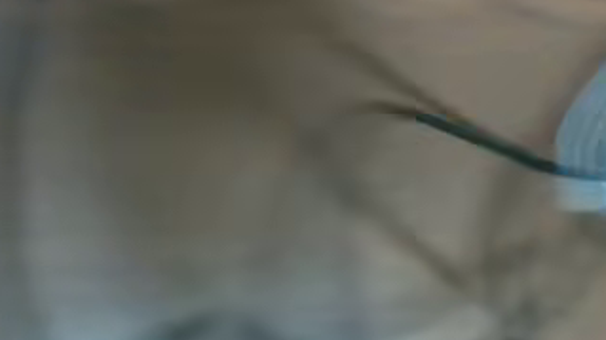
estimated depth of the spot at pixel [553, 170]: 27.3 centimetres
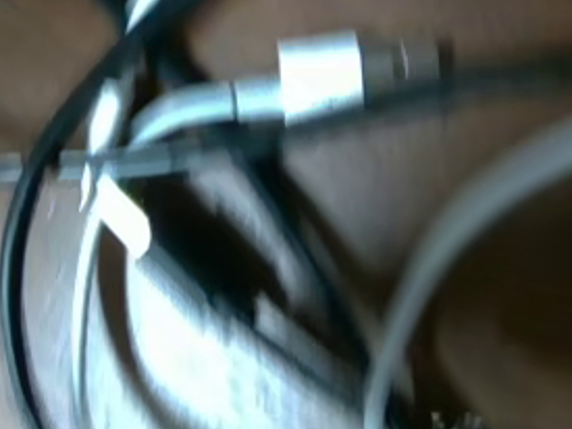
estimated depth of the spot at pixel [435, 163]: 12.1 centimetres
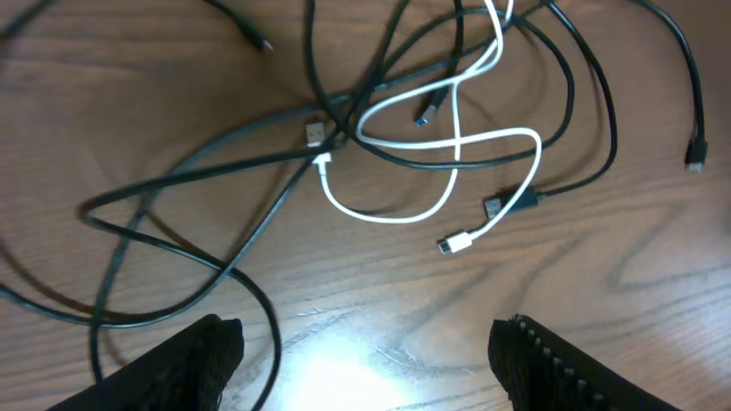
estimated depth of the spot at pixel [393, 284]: 25.9 centimetres
